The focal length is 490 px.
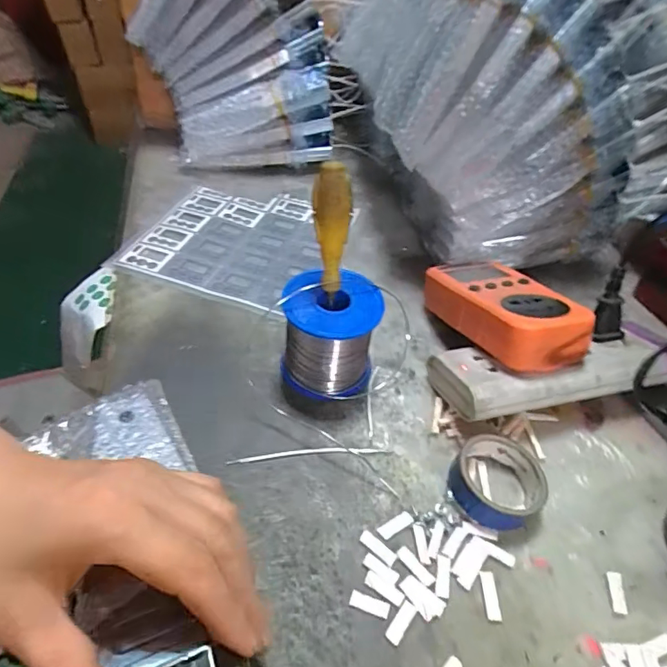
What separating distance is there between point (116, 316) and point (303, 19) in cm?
37.0

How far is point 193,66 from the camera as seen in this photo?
51.7 centimetres

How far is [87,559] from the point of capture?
181mm

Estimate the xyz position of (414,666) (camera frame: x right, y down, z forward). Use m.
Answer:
(0.038, 0.155, 0.231)

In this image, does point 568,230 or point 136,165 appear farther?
point 136,165

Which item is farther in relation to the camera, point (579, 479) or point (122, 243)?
point (122, 243)

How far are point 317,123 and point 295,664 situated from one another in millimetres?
474

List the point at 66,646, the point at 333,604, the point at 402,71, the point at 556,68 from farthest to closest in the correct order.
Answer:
the point at 402,71 → the point at 556,68 → the point at 333,604 → the point at 66,646

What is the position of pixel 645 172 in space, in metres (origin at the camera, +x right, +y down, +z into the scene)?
(0.289, -0.149, 0.456)

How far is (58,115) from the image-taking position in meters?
2.125

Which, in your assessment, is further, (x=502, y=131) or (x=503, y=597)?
(x=502, y=131)

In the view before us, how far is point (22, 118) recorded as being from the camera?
7.176 ft

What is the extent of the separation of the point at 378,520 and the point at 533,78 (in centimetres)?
32.2

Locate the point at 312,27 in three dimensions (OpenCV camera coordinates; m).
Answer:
(-0.022, -0.329, 0.527)

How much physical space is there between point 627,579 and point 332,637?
16.4 cm

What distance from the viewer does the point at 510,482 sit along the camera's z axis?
30.8 centimetres

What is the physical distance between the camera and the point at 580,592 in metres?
0.262

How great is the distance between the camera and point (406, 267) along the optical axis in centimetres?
45.9

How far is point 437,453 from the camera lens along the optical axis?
0.316m

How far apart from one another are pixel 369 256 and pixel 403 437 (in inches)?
7.28

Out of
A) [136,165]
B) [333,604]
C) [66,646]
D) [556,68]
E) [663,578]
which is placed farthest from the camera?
[136,165]

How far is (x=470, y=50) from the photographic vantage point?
0.340m

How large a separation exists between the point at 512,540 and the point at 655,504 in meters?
0.100
